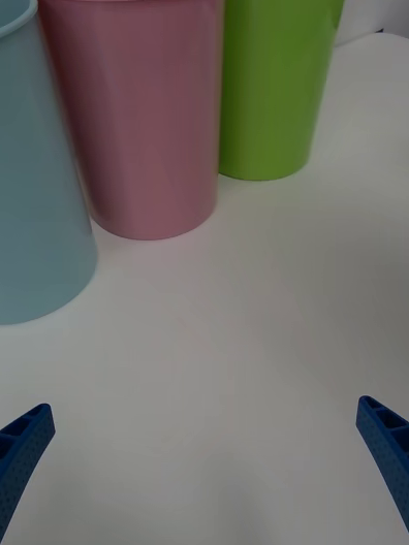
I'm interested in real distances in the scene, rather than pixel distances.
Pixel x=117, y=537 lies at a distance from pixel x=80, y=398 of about 11 centimetres.
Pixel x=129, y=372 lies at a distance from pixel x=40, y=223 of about 14 centimetres.
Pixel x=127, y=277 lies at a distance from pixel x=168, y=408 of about 15 centimetres.
